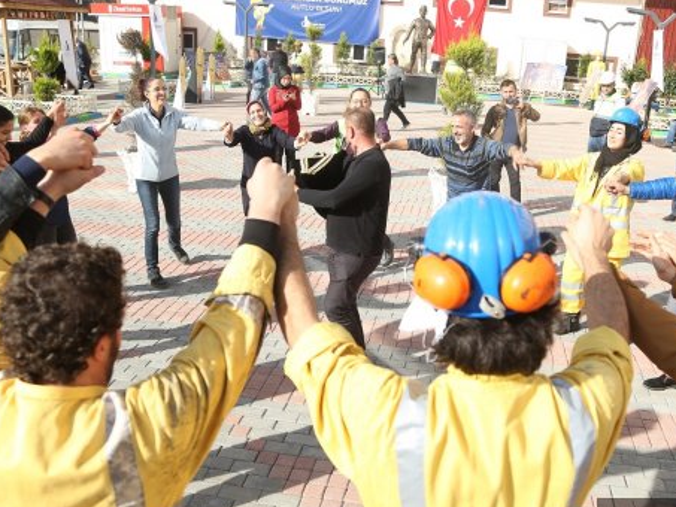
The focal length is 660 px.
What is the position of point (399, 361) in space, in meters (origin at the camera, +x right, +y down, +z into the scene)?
(0.52, 0.92, 5.58)

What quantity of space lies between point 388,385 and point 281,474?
282cm

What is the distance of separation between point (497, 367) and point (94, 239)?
752 centimetres

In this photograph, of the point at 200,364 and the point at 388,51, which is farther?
the point at 388,51

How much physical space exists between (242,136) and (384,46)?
27588 mm

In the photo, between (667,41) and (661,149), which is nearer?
(661,149)

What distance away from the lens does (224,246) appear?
834 cm

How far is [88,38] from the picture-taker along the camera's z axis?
120 feet

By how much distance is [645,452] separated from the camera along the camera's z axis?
14.1ft

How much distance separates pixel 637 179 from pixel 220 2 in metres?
31.8

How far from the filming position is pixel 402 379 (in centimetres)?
157

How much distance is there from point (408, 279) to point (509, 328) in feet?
18.8

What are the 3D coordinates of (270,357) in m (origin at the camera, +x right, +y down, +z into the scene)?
(-0.56, 0.87, 5.57)

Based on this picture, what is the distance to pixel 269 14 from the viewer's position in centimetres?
3299

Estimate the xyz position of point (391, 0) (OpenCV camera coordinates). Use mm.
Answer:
(2685, -12519, 33041)

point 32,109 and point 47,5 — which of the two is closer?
point 32,109

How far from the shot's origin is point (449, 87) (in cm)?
1357

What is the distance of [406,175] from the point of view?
41.6 feet

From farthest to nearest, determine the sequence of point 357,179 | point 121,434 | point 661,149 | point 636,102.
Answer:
point 661,149 → point 636,102 → point 357,179 → point 121,434

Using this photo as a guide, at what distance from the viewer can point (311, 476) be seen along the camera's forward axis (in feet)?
13.3

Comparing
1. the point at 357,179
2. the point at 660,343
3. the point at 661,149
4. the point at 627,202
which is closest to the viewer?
the point at 660,343

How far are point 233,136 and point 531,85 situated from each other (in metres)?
24.3

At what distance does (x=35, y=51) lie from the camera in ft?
66.4
